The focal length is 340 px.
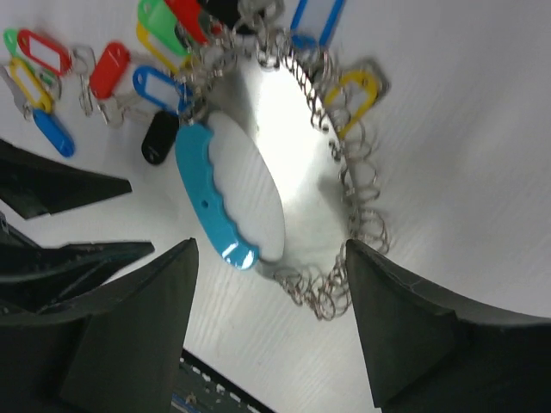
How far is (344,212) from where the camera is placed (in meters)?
0.21

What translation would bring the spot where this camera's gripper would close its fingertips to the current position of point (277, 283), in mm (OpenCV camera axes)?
(4, 41, 106)

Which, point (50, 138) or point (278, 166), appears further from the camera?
point (50, 138)

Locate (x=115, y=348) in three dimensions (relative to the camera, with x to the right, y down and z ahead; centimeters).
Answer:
(-3.5, 3.1, 7.2)

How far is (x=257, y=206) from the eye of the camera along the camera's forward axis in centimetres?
23.9

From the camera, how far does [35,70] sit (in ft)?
0.90

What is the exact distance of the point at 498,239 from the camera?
18.4 cm

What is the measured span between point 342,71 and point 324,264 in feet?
0.41

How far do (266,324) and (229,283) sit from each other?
4.5 cm

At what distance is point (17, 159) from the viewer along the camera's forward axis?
0.658ft

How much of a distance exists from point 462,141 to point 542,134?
0.112ft

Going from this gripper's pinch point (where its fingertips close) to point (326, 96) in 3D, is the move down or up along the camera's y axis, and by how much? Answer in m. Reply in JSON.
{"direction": "up", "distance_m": 0.081}

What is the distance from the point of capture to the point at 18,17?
10.45 inches

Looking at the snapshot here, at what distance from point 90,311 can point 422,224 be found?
17.9 cm

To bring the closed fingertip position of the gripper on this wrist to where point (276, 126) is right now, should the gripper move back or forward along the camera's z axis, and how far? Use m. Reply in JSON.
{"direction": "forward", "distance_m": 0.062}

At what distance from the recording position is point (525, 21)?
14.9 cm

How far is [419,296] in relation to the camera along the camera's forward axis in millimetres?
85

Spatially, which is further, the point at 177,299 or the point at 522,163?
the point at 522,163

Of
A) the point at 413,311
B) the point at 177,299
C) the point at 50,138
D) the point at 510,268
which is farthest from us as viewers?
the point at 50,138

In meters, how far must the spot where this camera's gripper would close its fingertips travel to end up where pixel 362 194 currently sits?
0.08

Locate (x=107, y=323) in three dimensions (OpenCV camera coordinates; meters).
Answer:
(-0.035, 0.024, 0.069)

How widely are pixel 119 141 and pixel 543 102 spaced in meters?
0.28

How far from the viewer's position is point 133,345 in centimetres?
8.1

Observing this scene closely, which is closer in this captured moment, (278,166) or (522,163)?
(522,163)

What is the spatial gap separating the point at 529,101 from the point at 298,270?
16.6 cm

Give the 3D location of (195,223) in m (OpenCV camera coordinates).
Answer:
(-0.063, 0.012, 0.267)

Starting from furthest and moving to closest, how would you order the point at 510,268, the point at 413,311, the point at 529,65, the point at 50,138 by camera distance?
the point at 50,138 > the point at 510,268 > the point at 529,65 > the point at 413,311
